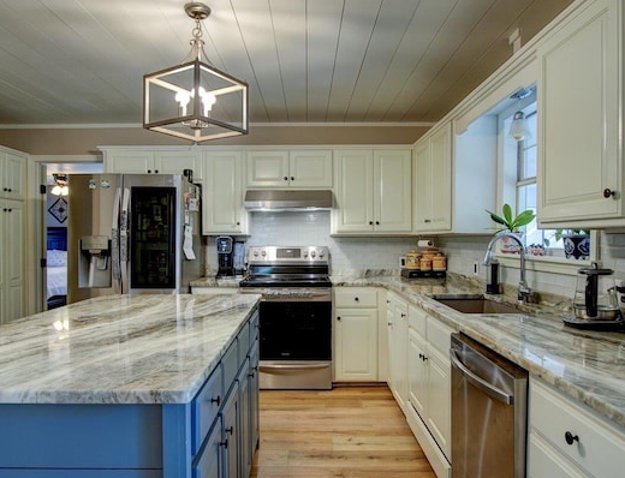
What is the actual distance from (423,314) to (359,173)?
181 cm

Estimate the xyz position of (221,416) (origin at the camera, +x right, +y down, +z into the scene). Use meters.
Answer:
(-0.31, 0.61, 1.36)

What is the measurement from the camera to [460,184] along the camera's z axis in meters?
2.81

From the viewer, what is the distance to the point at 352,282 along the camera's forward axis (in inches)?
138

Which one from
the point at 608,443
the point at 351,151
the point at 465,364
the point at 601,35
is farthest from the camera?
the point at 351,151

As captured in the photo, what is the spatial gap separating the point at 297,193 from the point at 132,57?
66.9 inches

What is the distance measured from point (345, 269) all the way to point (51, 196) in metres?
2.84

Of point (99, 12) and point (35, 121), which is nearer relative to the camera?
point (99, 12)

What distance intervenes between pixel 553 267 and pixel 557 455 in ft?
4.12

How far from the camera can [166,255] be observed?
131 inches

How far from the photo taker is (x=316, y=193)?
3733mm

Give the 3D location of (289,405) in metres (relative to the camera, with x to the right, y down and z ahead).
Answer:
(-0.18, 1.30, 3.09)

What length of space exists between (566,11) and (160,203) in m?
2.92

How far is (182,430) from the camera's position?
95 cm

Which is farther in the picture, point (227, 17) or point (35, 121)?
point (35, 121)

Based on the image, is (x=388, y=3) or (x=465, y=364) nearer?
(x=465, y=364)

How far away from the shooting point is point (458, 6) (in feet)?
6.93

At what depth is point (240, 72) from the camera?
2.89 meters

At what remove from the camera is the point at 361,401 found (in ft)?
10.4

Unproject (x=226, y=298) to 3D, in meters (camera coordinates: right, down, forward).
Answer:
(-0.51, 0.36, 2.37)

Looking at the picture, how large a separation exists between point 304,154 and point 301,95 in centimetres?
61

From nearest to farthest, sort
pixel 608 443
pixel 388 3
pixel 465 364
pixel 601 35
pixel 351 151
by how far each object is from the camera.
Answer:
1. pixel 608 443
2. pixel 601 35
3. pixel 465 364
4. pixel 388 3
5. pixel 351 151

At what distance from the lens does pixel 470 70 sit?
2911mm
